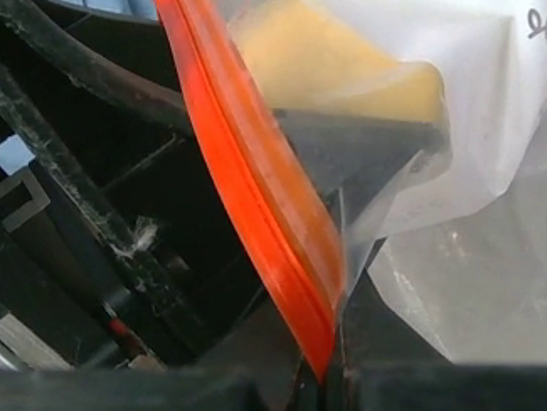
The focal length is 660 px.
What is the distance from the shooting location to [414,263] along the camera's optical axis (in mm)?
325

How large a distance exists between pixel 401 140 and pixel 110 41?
0.09 meters

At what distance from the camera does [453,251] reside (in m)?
0.32

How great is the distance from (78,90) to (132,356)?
6.7 cm

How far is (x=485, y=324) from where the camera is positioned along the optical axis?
0.31 meters

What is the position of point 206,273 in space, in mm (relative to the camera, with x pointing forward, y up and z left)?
(131, -13, 13)

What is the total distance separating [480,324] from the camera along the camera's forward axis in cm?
31.2

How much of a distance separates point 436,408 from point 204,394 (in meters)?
0.01

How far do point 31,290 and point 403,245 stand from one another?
0.729ft

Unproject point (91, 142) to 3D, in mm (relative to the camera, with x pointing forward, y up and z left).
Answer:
(113, 11, 30)

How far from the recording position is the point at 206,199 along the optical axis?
4.93 inches

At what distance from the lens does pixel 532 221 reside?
297 millimetres

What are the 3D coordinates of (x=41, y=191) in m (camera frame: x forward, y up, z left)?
(0.135, 0.003, 0.045)

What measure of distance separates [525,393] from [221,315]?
102mm

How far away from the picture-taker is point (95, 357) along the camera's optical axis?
14.8cm

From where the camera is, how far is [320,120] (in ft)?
0.43

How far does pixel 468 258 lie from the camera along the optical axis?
313 mm
